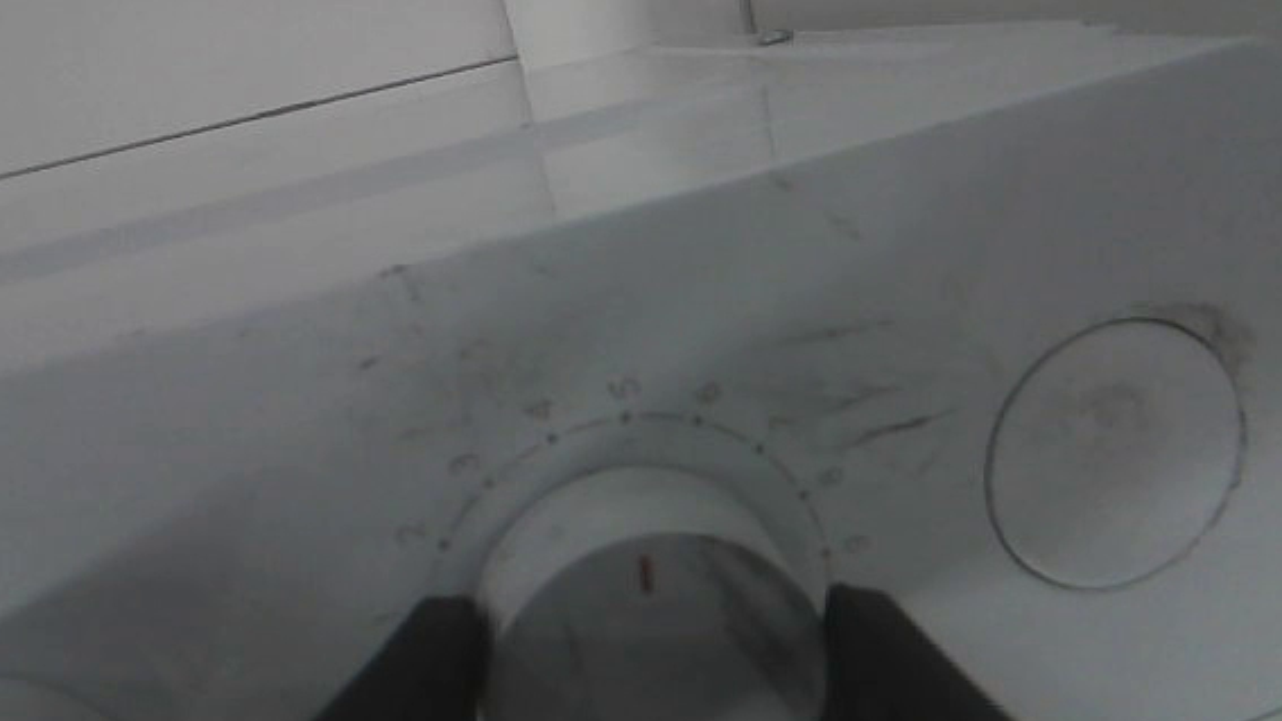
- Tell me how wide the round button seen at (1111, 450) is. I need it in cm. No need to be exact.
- approximately 4 cm
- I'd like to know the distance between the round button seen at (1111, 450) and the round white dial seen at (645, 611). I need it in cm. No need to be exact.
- approximately 7 cm
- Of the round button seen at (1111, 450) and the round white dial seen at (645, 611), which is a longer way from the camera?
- the round button
